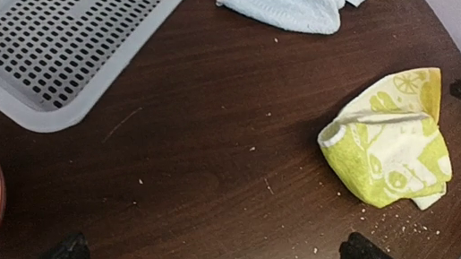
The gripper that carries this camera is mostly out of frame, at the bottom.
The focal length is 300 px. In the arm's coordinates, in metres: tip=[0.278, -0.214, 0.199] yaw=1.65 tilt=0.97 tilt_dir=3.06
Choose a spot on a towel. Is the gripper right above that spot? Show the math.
Towel: pixel (385, 147)
Spot straight below the gripper: (168, 255)
Gap right in the image ≈ 0.242 m
Gap up in the image ≈ 0.108 m
Image right, in the arm's axes = (cos(yaw), sin(yaw)) = (cos(1.65), sin(1.65)) = (-0.079, 0.997)
Image up, in the arm's axes = (-sin(yaw), cos(yaw)) = (-0.997, -0.079)
Move = gap right * image right + gap up * image up = 0.242 * (-0.079, 0.997) + 0.108 * (-0.997, -0.079) = (-0.127, 0.233) m
New position = tip + move = (0.278, -0.214) + (-0.127, 0.233) = (0.151, 0.019) m
Distance to move = sqrt((-0.127)^2 + 0.233^2) = 0.265 m
Lined up (within 0.02 m)? 0.265 >= 0.02, so no
